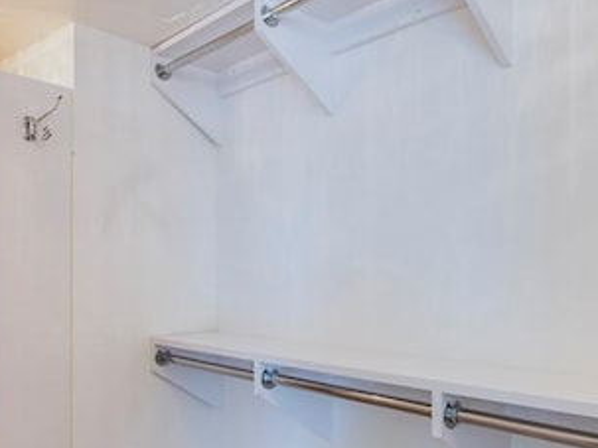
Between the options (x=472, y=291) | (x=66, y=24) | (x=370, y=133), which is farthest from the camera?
(x=66, y=24)

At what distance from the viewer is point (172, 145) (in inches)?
104

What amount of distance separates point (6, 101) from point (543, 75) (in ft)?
5.89

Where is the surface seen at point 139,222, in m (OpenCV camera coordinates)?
(-0.66, 0.00, 2.51)

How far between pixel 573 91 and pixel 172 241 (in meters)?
1.75

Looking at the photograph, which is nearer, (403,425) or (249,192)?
(403,425)

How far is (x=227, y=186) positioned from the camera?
8.76 ft

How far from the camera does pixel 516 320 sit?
1539 millimetres

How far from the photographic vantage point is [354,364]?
1619 mm

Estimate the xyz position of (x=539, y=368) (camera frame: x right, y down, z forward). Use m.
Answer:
(0.65, 0.39, 1.47)

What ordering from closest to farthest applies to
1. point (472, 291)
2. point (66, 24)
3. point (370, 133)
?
point (472, 291) < point (370, 133) < point (66, 24)

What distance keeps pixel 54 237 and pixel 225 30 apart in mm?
1010

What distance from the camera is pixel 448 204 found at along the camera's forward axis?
5.72ft

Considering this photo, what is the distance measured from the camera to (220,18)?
2191 mm

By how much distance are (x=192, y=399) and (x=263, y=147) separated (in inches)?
45.8

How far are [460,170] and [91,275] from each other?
1.49 m

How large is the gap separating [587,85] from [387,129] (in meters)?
0.67

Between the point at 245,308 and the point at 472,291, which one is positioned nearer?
the point at 472,291

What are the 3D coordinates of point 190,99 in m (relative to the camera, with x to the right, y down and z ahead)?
(-0.46, -0.54, 2.65)

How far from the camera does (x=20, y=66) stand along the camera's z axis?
2687mm

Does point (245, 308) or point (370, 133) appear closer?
point (370, 133)

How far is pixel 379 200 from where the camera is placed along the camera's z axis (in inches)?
77.3

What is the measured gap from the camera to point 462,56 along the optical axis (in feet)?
5.72
